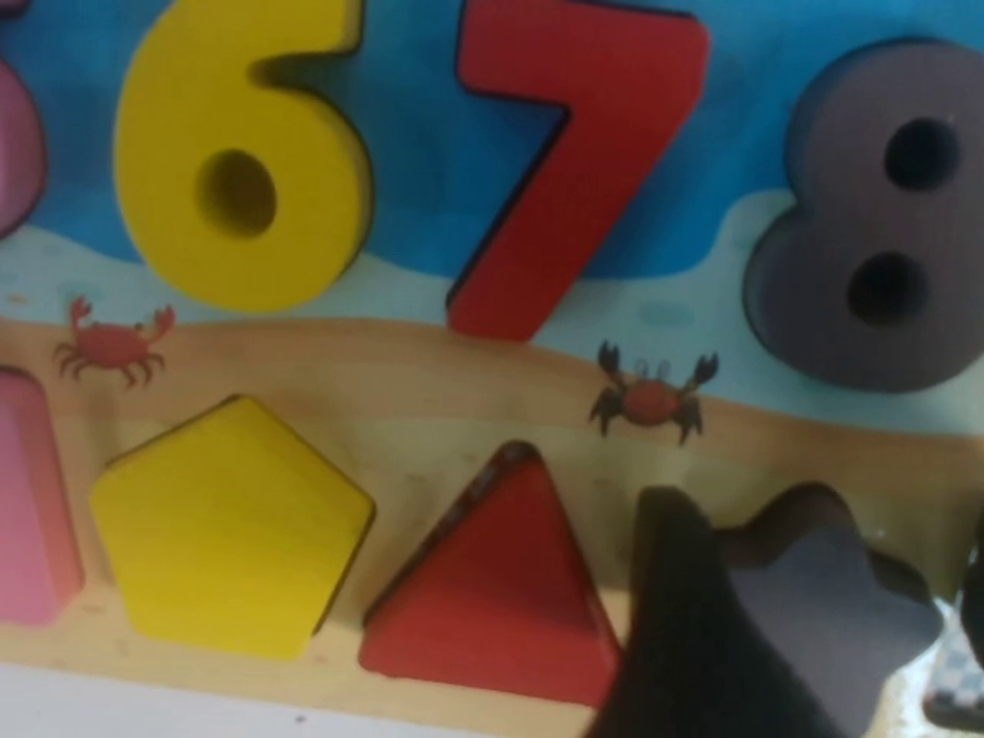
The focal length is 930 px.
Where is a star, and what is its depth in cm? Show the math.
Location: (823, 614)
Edges: (765, 512), (894, 670)
Size in pixels = sqrt((894 - 765)**2 + (670 - 512)**2) = 204 px
Real size ~ 2.5 cm
Depth = focal length * real size / size in pixels = 930 * 2.5 / 204 = 11.4 cm
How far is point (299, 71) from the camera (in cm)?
10.9
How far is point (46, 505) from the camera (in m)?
0.127
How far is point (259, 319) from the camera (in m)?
0.120
